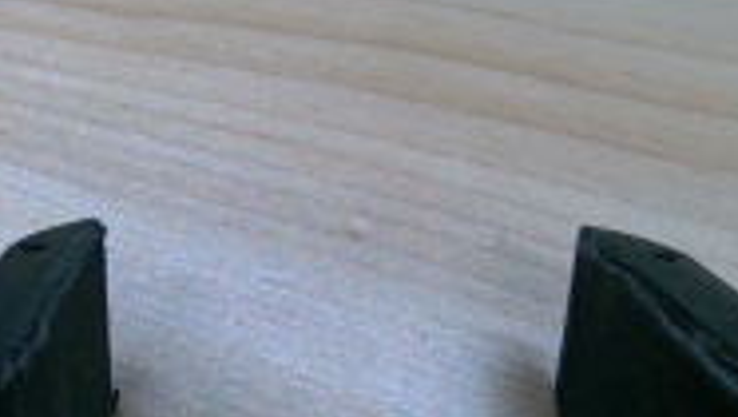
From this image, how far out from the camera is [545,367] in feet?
0.368

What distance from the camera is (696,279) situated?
0.084 m

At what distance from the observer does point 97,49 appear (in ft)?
0.436

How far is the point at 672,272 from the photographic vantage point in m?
0.085

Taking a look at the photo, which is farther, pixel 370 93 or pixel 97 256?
pixel 370 93

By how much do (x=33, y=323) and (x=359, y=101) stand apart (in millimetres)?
72

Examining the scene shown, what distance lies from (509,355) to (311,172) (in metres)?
0.037

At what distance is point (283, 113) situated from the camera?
130mm

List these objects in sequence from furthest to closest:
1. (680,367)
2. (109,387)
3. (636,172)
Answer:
1. (636,172)
2. (109,387)
3. (680,367)

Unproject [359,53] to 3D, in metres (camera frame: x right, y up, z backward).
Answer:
(-0.002, 0.024, -0.137)

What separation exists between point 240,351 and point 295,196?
2.5 centimetres

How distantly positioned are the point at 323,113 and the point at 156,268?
0.115 ft

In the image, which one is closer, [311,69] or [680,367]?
[680,367]

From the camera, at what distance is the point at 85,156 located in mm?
122

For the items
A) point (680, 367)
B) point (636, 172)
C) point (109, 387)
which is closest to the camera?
point (680, 367)

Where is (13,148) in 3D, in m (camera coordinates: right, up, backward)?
(-0.052, 0.009, -0.121)

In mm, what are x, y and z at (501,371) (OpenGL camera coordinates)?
(17, -21, -111)

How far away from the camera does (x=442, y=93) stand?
0.135 m

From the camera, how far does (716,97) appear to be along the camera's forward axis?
140 millimetres

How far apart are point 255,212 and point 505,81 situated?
0.045m

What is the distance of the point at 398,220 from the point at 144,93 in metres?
0.043

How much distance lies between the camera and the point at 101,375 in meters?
0.094
